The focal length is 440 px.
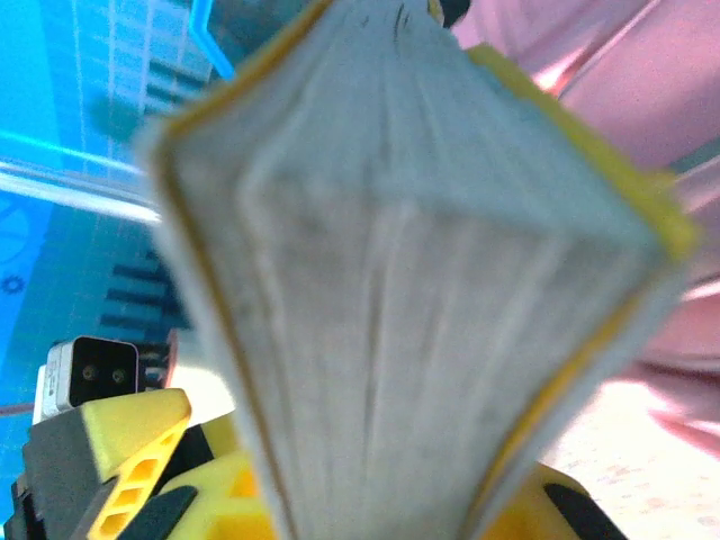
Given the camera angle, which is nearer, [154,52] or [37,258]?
[154,52]

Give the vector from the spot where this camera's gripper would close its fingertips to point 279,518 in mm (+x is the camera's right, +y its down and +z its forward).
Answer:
(-12, -3, -36)

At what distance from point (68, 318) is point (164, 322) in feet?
0.46

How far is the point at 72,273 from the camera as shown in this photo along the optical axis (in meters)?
0.71

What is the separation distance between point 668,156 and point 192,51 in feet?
1.63

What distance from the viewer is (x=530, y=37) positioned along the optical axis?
291mm

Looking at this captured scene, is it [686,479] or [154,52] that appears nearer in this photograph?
[686,479]

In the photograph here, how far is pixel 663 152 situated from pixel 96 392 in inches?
12.01

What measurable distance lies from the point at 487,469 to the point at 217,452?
22.9cm

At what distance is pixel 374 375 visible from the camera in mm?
55

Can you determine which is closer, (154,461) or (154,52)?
(154,461)

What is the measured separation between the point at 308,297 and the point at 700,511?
0.25 meters

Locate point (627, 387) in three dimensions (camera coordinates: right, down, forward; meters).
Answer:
(0.147, 0.063, 0.242)

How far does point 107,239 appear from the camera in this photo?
29.36 inches

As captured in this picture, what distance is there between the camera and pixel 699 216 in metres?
0.17

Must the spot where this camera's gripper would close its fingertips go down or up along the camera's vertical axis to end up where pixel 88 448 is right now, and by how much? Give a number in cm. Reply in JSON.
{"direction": "down", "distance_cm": 3.1}

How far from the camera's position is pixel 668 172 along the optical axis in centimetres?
18.0

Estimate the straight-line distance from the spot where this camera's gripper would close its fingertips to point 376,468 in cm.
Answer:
3.9

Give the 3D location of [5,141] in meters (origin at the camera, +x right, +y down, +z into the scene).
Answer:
(-0.527, -0.197, 0.644)

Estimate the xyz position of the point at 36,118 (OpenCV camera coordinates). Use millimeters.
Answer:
(-455, -218, 610)

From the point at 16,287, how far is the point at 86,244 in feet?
0.38

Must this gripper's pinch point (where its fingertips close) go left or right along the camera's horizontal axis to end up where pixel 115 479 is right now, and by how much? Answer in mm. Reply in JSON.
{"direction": "left", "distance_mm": 92}

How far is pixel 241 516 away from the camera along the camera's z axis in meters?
0.06

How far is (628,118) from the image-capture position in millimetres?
204

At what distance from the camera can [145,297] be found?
2.457 feet

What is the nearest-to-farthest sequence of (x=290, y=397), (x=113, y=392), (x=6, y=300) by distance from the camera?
(x=290, y=397), (x=113, y=392), (x=6, y=300)

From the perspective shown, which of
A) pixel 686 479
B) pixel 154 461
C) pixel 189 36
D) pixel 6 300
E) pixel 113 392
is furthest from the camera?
pixel 6 300
